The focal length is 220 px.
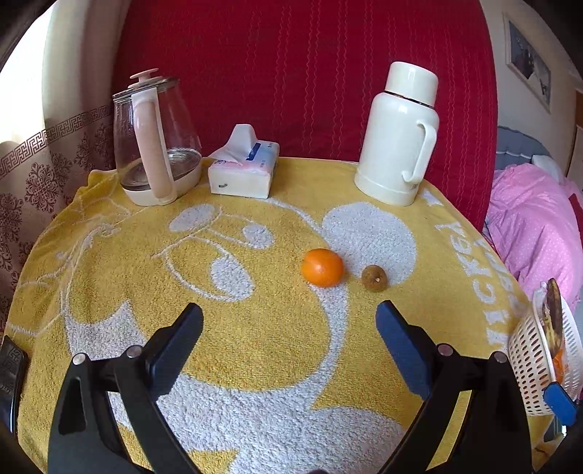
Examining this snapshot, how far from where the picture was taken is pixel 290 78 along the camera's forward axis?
0.591 meters

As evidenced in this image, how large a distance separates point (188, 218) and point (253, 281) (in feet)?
0.451

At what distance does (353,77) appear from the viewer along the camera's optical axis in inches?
23.55

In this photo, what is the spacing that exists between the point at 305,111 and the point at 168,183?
570 mm

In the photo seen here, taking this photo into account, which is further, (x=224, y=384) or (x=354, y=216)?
(x=354, y=216)

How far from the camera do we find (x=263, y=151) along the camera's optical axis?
344 mm

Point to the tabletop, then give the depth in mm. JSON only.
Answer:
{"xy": [109, 255], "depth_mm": 208}

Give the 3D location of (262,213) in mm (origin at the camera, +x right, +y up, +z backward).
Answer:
(-36, 37, -299)

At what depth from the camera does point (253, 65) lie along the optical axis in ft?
1.836

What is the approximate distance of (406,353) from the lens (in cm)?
7.5

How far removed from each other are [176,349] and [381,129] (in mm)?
368

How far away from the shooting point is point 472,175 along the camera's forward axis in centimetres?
74.1

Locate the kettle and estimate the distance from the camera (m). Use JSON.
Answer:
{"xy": [153, 139], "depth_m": 0.199}

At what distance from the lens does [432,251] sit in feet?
0.878

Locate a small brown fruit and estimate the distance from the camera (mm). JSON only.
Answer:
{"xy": [374, 277], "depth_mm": 207}

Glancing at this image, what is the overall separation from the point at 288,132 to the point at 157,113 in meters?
0.543

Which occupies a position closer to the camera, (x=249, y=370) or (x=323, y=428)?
(x=323, y=428)

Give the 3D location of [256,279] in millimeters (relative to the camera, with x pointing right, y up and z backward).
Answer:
(-32, -39, -218)

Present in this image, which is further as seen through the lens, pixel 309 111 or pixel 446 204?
pixel 309 111

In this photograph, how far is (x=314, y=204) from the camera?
12.97 inches
